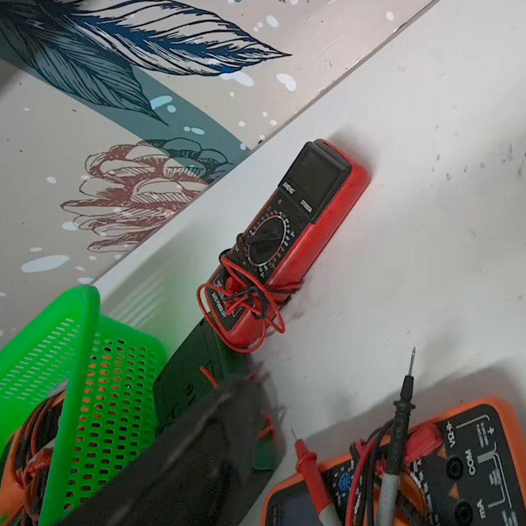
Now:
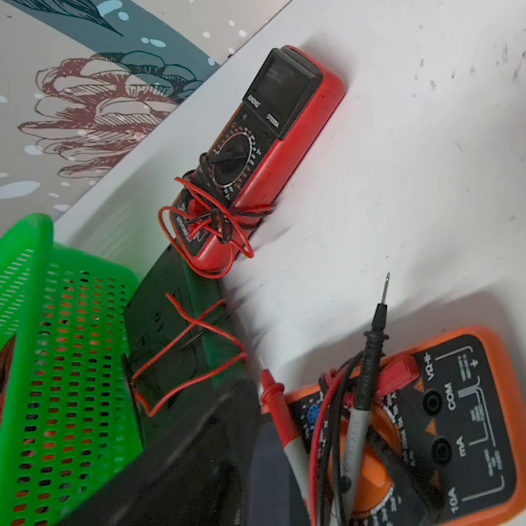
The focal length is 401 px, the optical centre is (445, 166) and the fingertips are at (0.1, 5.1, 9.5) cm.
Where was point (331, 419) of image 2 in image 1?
[363, 486]
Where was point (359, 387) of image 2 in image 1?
[389, 454]
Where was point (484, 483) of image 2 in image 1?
out of view
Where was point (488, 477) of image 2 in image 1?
out of view
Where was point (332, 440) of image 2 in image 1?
[365, 506]
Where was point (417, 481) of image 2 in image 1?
out of view
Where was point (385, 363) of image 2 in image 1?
[412, 431]
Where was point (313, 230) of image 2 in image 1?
[339, 307]
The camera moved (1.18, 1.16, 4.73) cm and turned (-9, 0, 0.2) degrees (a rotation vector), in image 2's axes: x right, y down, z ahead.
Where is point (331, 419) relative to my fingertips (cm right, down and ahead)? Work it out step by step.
Match in image 1: (363, 486)
Lens distortion: small
With the camera's turn undone = (363, 486) rotated by (9, 0, -0.2) degrees = (372, 394)
Shift in x = 372 - 331 = 41 px
Pixels from centre = 372 - 445 = -73 px
Depth = (focal length · move right - pixels from centre · move ahead) / shift = (401 · 1.18 - (-73) · 4.73) / 41 = (473.18 - (-345.29)) / 41 = 818.47 / 41 = 20.0 cm
Right of the camera ≈ -5.7 cm
Down from the camera ≈ 11.8 cm
Offset = (right, down, depth) - fingertips = (-5.7, 11.8, 20.0) - (0.1, 5.1, 9.5) = (-5.8, 6.7, 10.5) cm
Between the fingers? no
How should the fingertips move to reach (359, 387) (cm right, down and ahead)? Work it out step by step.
Match in image 1: (389, 454)
Lens distortion: small
With the camera's turn undone = (389, 454) rotated by (9, 0, -0.2) degrees = (395, 368)
Shift in x = 395 - 359 = 36 px
Pixels from centre = 395 - 445 = -50 px
Depth = (focal length · move right - pixels from centre · move ahead) / shift = (401 · 1.18 - (-50) · 4.73) / 36 = (473.18 - (-236.5)) / 36 = 709.68 / 36 = 19.7 cm
Right of the camera ≈ -4.2 cm
Down from the camera ≈ 10.2 cm
Offset = (right, down, depth) - fingertips = (-4.2, 10.2, 19.7) - (0.1, 5.1, 9.5) = (-4.3, 5.1, 10.2) cm
Between the fingers? no
